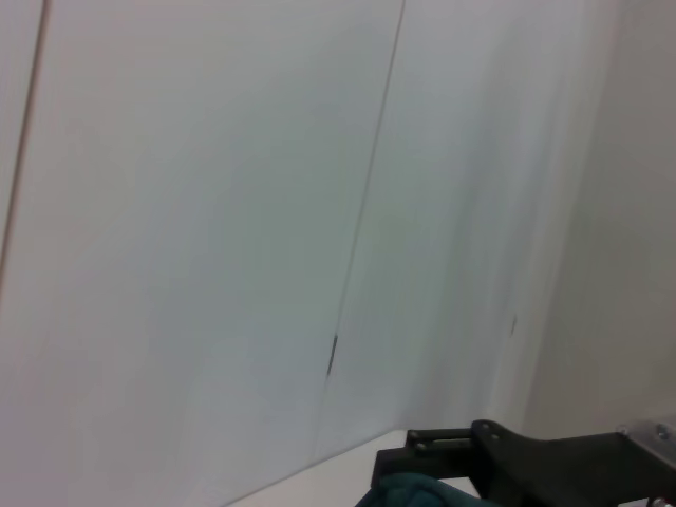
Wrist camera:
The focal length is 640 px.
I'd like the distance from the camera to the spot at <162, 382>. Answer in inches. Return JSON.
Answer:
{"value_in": 18.2}
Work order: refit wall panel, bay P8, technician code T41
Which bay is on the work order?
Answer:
P8
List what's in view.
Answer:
Whitish panels, black mechanical part, dark teal material
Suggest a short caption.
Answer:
Black gripper part against pale panels
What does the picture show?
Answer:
A black mechanical part, likely the gripper, and a bit of dark teal material sit at the bottom right in front of plain whitish panels with thin seams.
